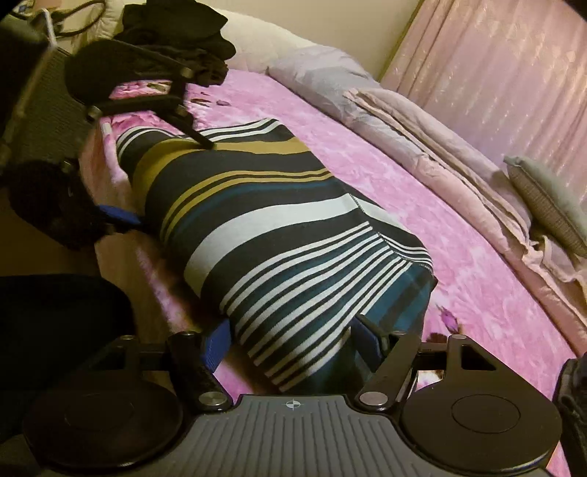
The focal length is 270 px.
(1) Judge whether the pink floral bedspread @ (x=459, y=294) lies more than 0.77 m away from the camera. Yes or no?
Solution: No.
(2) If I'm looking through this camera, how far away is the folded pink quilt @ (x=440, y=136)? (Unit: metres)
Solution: About 0.63 m.
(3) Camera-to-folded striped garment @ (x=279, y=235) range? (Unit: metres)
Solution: About 0.16 m.
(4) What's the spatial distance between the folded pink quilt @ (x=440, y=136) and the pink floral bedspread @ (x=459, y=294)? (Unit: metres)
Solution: About 0.53 m.
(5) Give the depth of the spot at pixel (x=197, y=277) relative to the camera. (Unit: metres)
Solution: About 0.15 m.
